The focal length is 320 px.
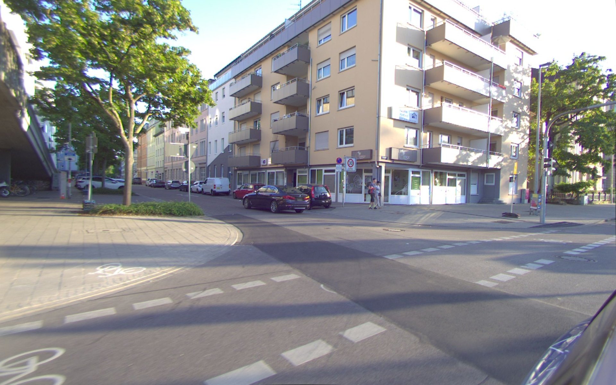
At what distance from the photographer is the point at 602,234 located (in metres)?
11.1

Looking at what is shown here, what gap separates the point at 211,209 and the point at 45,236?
992 cm

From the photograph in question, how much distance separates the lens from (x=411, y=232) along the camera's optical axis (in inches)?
408

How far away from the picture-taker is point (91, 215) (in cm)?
1203

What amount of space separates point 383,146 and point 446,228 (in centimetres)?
977

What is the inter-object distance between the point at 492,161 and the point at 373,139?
1188 centimetres

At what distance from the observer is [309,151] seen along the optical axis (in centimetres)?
2693

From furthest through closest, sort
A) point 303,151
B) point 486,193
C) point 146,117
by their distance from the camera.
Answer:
point 486,193 > point 303,151 > point 146,117

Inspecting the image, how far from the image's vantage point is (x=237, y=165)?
38.7m

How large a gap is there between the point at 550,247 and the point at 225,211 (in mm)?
13346

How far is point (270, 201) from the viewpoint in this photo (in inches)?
673

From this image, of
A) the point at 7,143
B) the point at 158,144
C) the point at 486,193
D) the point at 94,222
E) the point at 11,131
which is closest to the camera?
the point at 94,222

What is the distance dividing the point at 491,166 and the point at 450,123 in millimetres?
7833

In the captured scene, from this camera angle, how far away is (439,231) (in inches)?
430

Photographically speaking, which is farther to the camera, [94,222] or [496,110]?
[496,110]

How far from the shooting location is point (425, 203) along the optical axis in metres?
23.0

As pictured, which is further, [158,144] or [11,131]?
[158,144]

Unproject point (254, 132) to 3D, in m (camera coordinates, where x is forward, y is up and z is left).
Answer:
(33.75, 5.74, 5.19)

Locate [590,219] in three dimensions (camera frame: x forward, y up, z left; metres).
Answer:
(16.71, -1.57, -15.05)

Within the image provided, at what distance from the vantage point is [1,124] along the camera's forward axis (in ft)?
52.5

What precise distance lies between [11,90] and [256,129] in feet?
77.4

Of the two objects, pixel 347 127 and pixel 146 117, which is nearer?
pixel 146 117

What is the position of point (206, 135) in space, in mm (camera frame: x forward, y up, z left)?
(48721, 7803, 14840)
